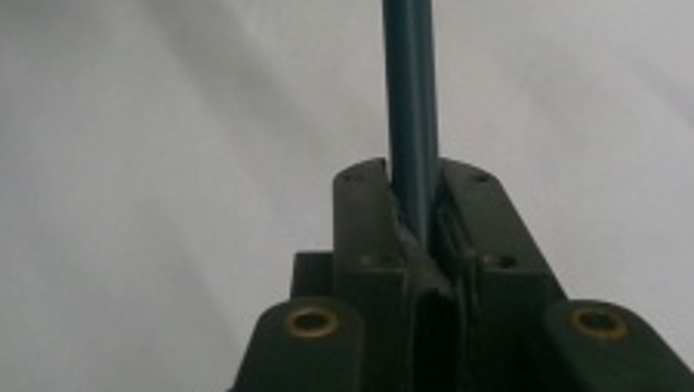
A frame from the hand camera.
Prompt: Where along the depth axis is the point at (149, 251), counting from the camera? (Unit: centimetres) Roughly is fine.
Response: ~20 cm

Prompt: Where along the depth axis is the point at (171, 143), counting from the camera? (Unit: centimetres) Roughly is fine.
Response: ~22 cm

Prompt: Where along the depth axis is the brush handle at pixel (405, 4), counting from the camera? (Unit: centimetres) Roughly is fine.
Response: ~9 cm

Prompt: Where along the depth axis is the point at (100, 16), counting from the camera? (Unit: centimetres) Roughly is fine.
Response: ~24 cm

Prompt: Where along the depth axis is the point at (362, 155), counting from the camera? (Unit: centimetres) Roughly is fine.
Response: ~22 cm

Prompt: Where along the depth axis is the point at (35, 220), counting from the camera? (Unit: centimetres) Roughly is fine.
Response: ~20 cm

